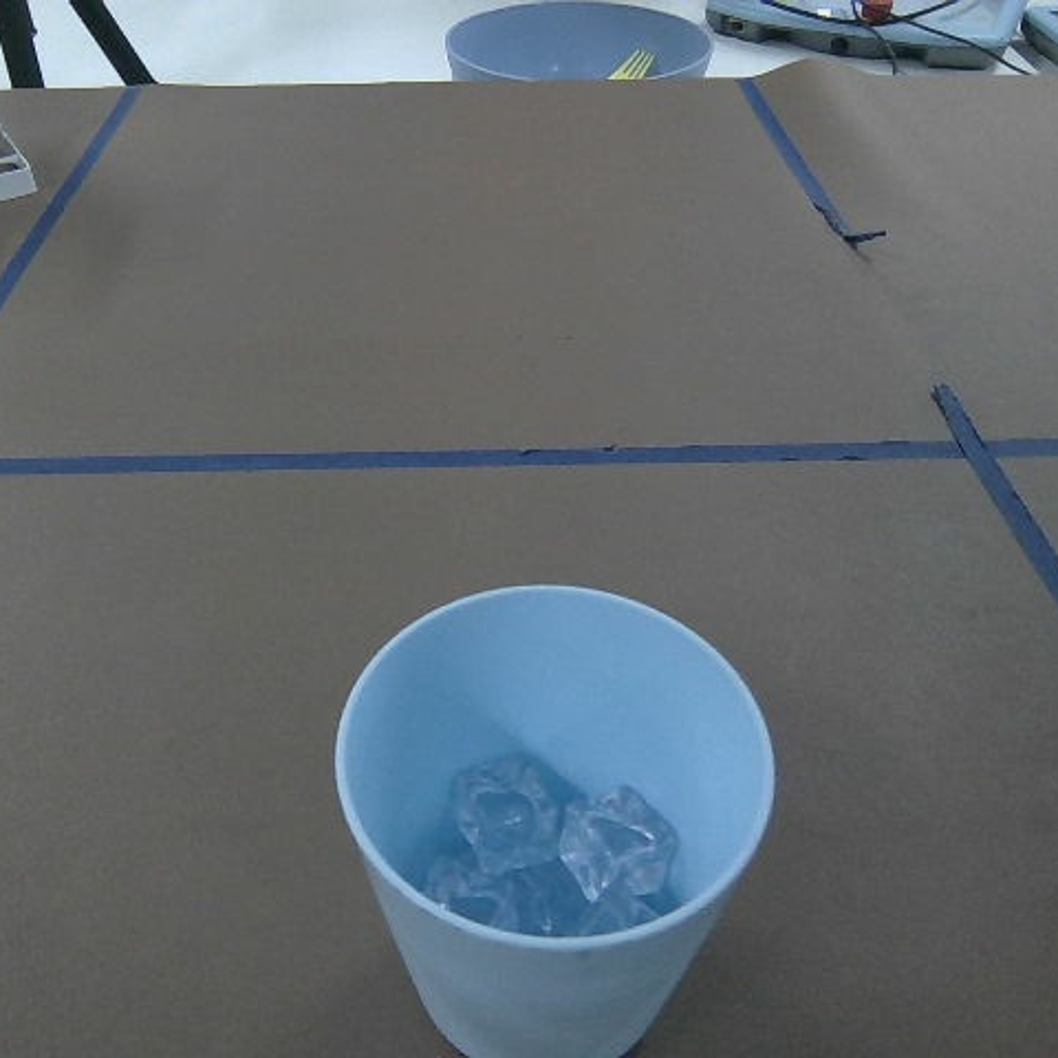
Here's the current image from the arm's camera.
[request] Down or up in the picture: which way must the ice located at column 613, row 838 go to end up at the bowl located at column 525, row 42?
[reply] Up
[request] Is the ice located at column 613, row 838 more than 0.01 m in width? Yes or no?
[reply] Yes
[request] To get the bowl located at column 525, row 42 over to the ice located at column 613, row 838, would it have to move closer to the camera or farther from the camera?
[reply] Closer
